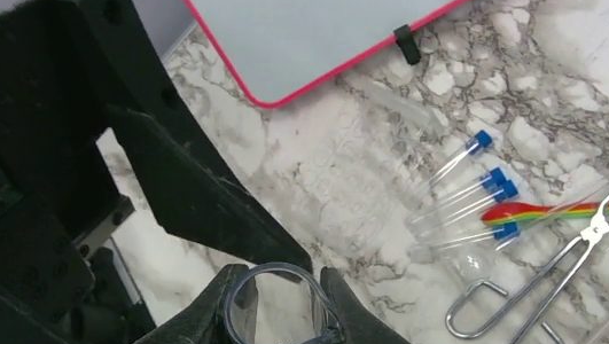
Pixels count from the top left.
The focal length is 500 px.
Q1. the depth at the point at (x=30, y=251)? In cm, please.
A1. It's about 16.5cm away.

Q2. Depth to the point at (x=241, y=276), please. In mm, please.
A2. Roughly 125mm from the viewpoint.

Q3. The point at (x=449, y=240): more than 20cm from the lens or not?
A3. Yes

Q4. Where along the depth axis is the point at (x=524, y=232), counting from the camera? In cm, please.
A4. Roughly 36.0cm from the viewpoint.

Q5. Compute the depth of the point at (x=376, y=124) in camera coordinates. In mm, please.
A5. It's 448mm away.

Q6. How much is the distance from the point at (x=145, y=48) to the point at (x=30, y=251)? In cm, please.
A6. Straight line: 7.9cm.

